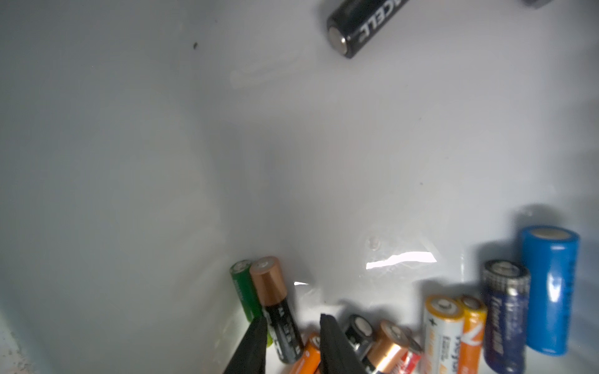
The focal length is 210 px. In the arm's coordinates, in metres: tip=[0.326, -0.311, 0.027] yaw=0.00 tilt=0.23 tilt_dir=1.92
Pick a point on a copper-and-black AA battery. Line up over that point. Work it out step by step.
Copper-and-black AA battery: at (265, 270)
Spot straight below the gripper: (295, 301)
Offset right in the image ~ -0.013 m
Offset up in the image ~ 0.019 m
Image right, in the arm's axes = (cos(yaw), sin(yaw)) = (cos(0.00), sin(0.00)) = (1.000, 0.000)
Image up, in the arm's axes = (-sin(yaw), cos(yaw)) = (0.000, 1.000)
Move = offset right * image right + offset up * image up = -0.013 * (1.000, 0.000) + 0.019 * (0.000, 1.000) = (-0.013, 0.019) m
Goal = tip + move = (0.326, -0.311) + (-0.013, 0.019) = (0.313, -0.292) m
Distance to move = sqrt((-0.013)**2 + 0.019**2) = 0.023 m
Lined up before the move (within 0.02 m)? 0.023 >= 0.02, so no
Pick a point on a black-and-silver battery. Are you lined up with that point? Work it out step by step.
Black-and-silver battery: at (358, 330)
Spot straight below the gripper: (295, 301)
Offset right in the image ~ 0.031 m
Offset up in the image ~ -0.010 m
Image right, in the arm's axes = (cos(yaw), sin(yaw)) = (cos(0.00), sin(0.00)) = (1.000, 0.000)
Image up, in the arm's axes = (-sin(yaw), cos(yaw)) = (0.000, 1.000)
Move = offset right * image right + offset up * image up = 0.031 * (1.000, 0.000) + (-0.010) * (0.000, 1.000) = (0.031, -0.010) m
Goal = tip + move = (0.326, -0.311) + (0.031, -0.010) = (0.357, -0.321) m
Distance to move = sqrt(0.031**2 + (-0.010)**2) = 0.033 m
Lined up (within 0.02 m)? 0.033 >= 0.02, so no
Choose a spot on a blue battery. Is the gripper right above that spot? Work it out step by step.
Blue battery: at (506, 277)
Spot straight below the gripper: (295, 301)
Offset right in the image ~ 0.084 m
Offset up in the image ~ 0.023 m
Image right, in the arm's axes = (cos(yaw), sin(yaw)) = (cos(0.00), sin(0.00)) = (1.000, 0.000)
Image up, in the arm's axes = (-sin(yaw), cos(yaw)) = (0.000, 1.000)
Move = offset right * image right + offset up * image up = 0.084 * (1.000, 0.000) + 0.023 * (0.000, 1.000) = (0.084, 0.023) m
Goal = tip + move = (0.326, -0.311) + (0.084, 0.023) = (0.410, -0.288) m
Distance to move = sqrt(0.084**2 + 0.023**2) = 0.087 m
Lined up (within 0.02 m)? 0.087 >= 0.02, so no
